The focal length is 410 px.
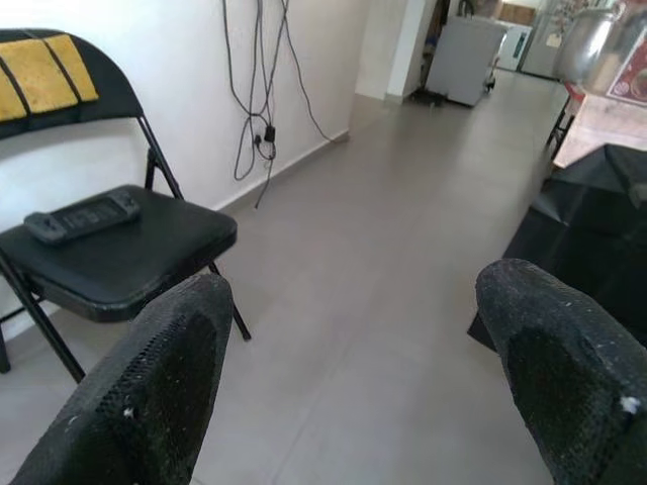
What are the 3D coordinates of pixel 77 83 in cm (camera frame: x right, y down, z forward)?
(-47.1, -30.2, 78.4)

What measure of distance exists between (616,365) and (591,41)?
1.699 meters

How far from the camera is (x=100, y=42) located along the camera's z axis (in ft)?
2.954

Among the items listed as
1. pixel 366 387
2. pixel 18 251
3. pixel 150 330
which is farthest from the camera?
pixel 366 387

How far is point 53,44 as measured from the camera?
0.736m

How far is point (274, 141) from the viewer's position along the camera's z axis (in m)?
1.713

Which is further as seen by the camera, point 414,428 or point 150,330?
point 414,428

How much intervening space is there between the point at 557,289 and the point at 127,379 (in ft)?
0.256

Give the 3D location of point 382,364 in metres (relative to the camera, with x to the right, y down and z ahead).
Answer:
(0.153, 0.323, 1.091)

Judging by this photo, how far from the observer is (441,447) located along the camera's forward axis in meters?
0.915

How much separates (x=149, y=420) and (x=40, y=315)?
34.58 inches

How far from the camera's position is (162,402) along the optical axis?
66 mm

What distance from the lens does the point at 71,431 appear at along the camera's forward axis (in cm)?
5.6

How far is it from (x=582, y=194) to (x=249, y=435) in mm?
817

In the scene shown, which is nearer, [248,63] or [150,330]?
[150,330]

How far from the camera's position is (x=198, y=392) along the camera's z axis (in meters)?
0.078

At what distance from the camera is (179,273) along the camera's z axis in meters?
0.766

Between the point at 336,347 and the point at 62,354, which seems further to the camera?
the point at 336,347

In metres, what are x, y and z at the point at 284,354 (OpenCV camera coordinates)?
(-0.103, 0.290, 1.068)

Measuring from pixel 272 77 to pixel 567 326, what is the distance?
1603mm

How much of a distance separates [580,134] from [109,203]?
129.7cm

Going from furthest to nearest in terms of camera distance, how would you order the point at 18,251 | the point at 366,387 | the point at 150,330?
the point at 366,387 → the point at 18,251 → the point at 150,330

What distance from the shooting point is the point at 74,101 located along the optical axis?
2.573ft
